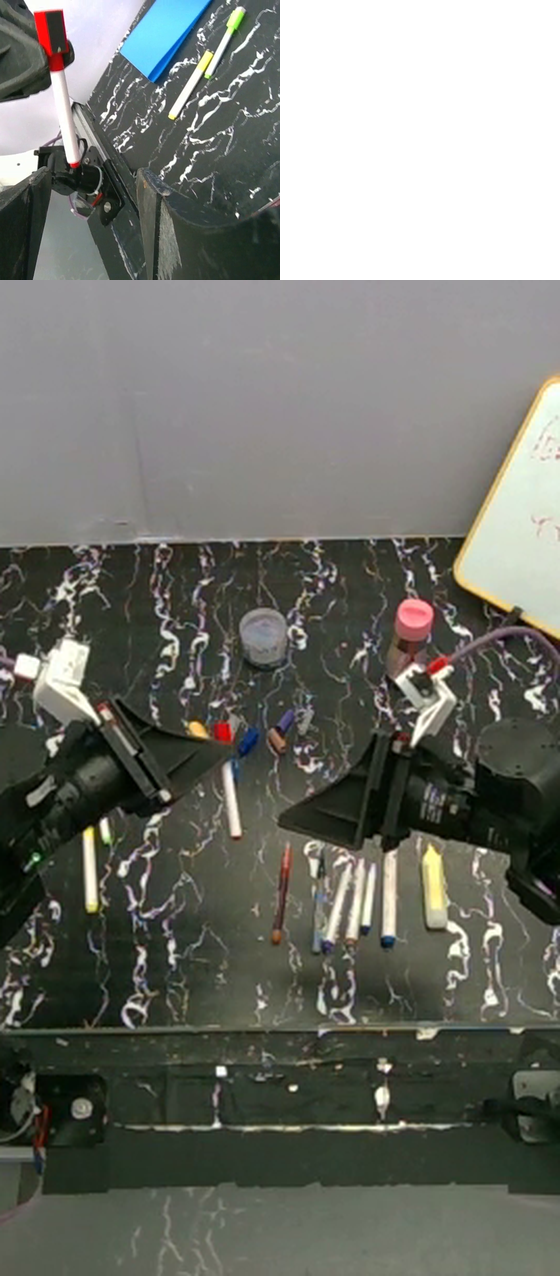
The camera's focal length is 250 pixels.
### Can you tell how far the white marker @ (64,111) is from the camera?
6.3 in

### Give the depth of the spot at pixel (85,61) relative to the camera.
27.7 in

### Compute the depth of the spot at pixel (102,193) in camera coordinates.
20.5 in

